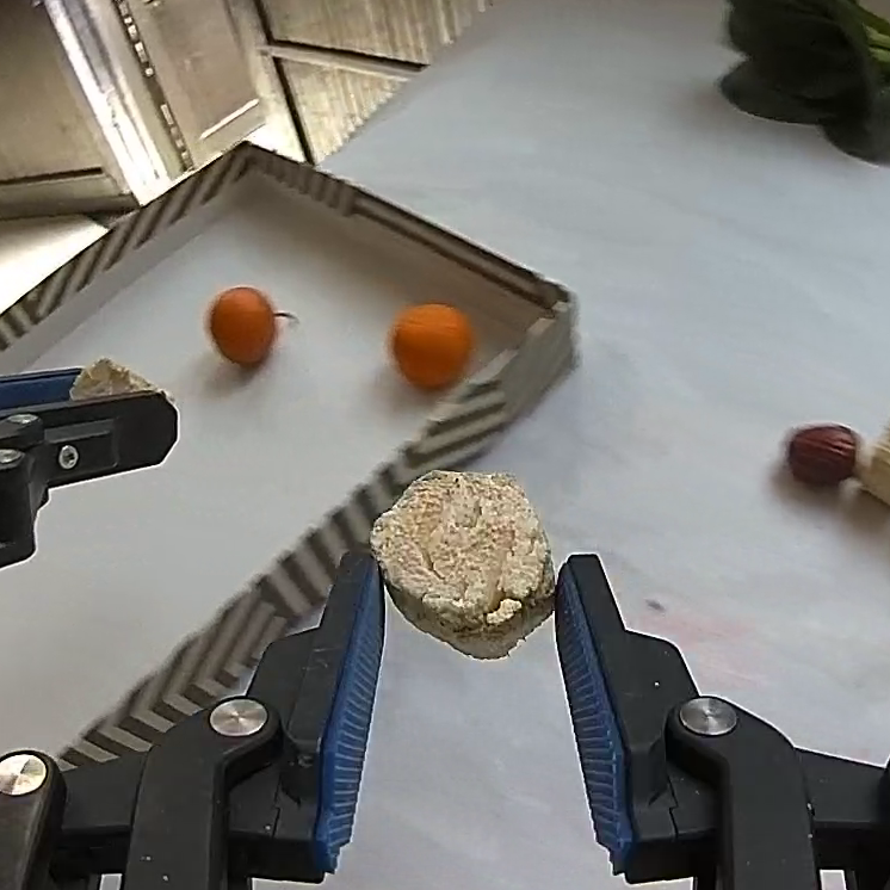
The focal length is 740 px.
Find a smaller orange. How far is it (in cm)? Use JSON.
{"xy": [433, 338], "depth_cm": 27.1}
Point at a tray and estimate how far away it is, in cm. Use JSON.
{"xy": [161, 580], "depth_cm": 24.9}
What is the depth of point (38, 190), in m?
1.957
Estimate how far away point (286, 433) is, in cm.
28.3
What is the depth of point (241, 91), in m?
2.008
